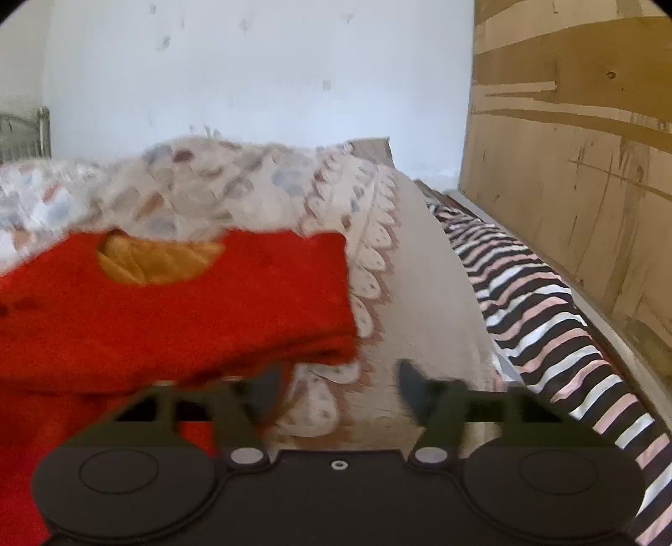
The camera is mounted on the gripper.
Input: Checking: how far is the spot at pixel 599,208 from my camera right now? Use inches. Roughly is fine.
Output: Approximately 18 in.
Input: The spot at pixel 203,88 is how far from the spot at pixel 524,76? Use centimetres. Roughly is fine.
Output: They're about 125 cm apart.
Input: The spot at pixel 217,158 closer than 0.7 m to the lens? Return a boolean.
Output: True
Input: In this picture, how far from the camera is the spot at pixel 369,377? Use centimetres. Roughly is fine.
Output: 21 cm.
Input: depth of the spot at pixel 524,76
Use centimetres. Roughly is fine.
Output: Estimated at 65 cm.
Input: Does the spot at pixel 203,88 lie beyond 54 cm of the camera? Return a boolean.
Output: True
